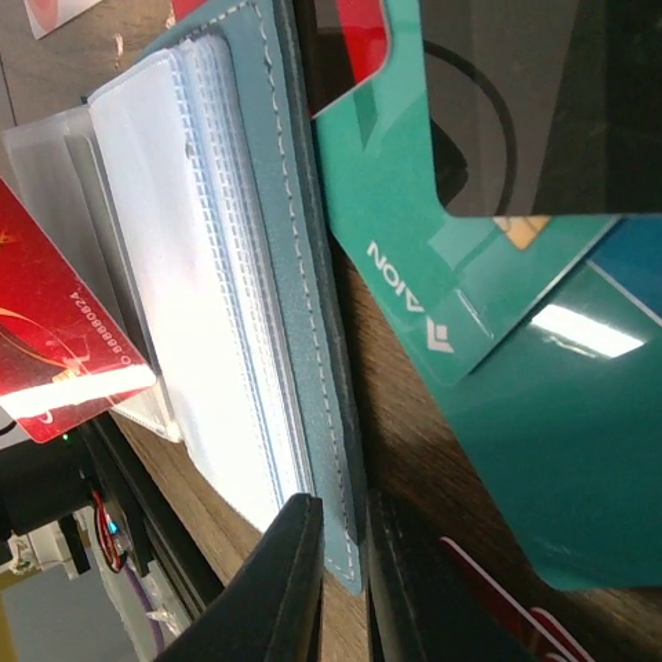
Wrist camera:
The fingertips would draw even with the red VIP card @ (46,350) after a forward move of 64 millimeters.
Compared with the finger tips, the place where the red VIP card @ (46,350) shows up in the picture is higher.
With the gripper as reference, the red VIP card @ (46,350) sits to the left.
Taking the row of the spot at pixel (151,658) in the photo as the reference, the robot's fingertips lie above it.
